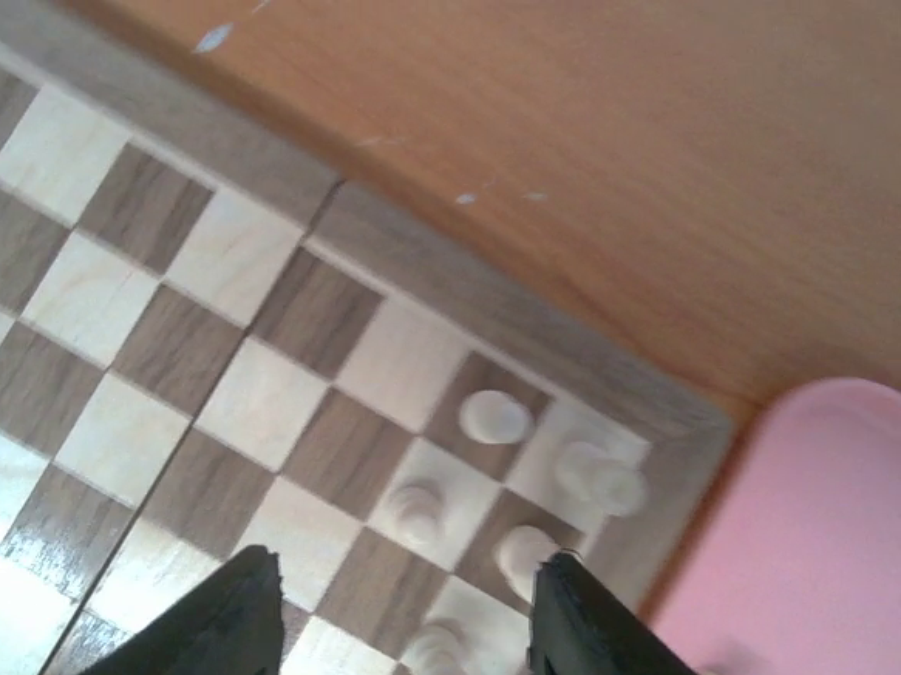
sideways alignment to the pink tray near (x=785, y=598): right by 0.13m
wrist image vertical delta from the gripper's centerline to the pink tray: down by 0.09m
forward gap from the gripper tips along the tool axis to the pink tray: 0.09m
